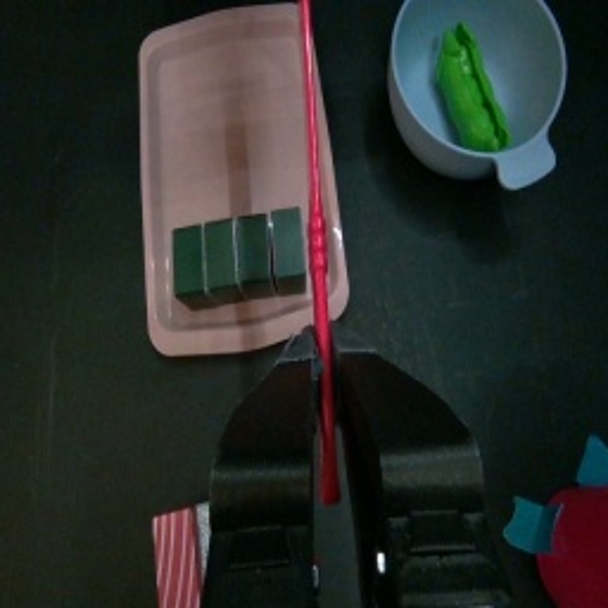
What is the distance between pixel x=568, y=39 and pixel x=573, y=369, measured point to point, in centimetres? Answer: 23.3 cm
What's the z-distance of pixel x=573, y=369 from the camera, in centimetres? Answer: 27.8 cm
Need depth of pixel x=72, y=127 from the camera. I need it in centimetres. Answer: 33.6 cm
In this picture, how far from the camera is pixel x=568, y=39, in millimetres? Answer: 342 mm
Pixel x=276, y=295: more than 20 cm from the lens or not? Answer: Yes
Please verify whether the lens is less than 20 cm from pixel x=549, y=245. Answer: No
